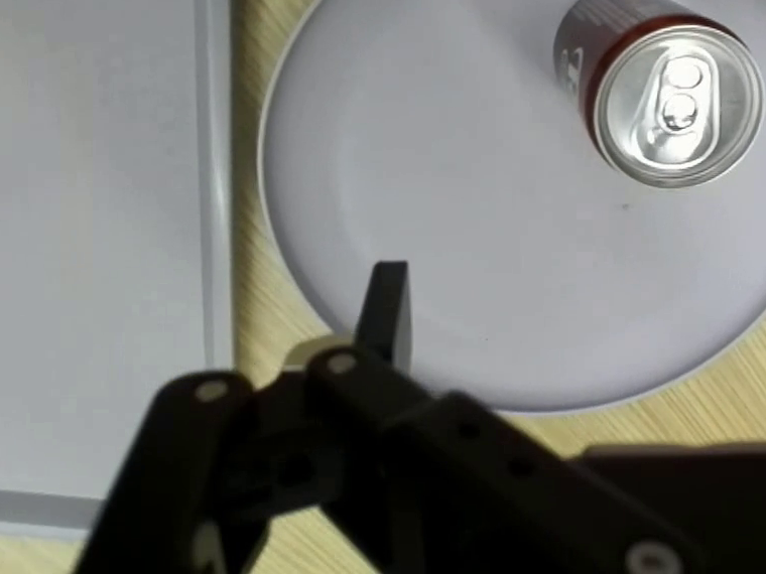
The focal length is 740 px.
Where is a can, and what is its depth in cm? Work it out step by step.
Pixel: (658, 72)
Edge pixels: (614, 166), (692, 11)
Size in the image = √((692 - 614)² + (166 - 11)²) = 174 px
True size ≈ 5.3 cm
Depth = focal length · true size / size in the image = 740 · 5.3 / 174 = 22.5 cm
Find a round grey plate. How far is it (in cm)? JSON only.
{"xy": [596, 278], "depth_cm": 37.8}
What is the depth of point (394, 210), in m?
0.363
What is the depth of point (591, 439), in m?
0.429
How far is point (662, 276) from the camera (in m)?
0.377
